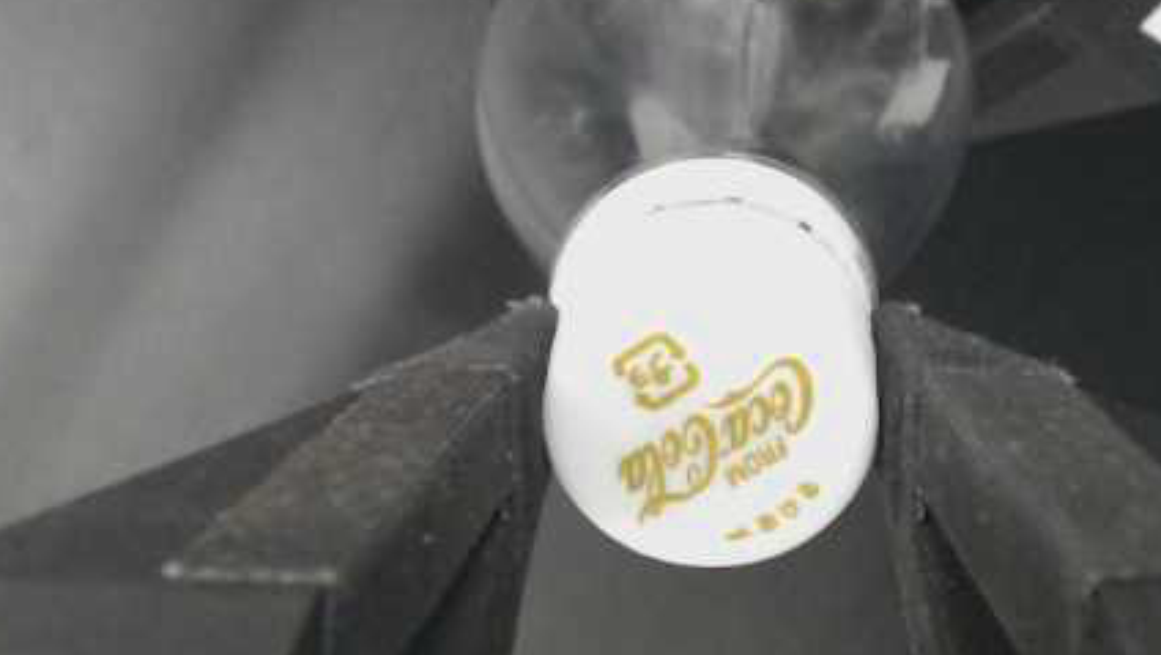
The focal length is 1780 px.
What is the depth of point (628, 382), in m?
0.173
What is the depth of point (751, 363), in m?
0.173
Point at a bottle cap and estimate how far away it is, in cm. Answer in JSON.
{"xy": [713, 401], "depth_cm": 17.3}
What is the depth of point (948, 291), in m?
0.378
